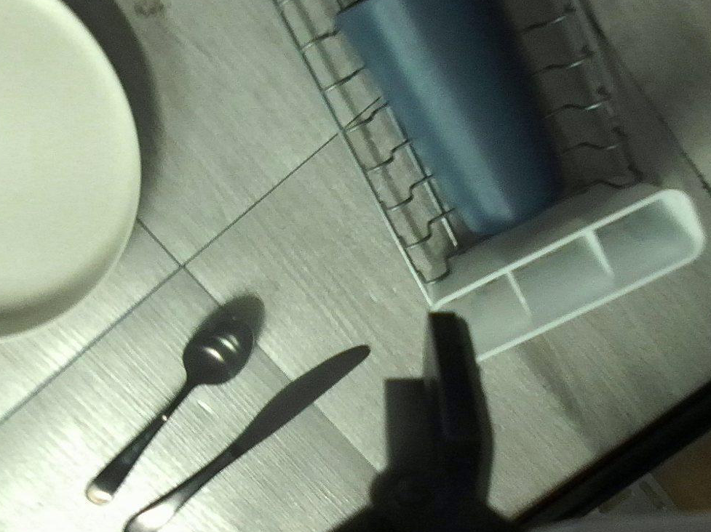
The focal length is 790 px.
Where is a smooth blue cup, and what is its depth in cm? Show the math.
Location: (427, 29)
Edges: (405, 132), (522, 63)
Apparent size = √((522 - 405)² + (132 - 63)²) = 136 px
True size ≈ 7.3 cm
Distance from the camera = focal length · true size / apparent size = 790 · 7.3 / 136 = 42.4 cm
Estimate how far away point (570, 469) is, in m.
0.595
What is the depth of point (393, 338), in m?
0.558
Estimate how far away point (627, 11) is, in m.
0.488
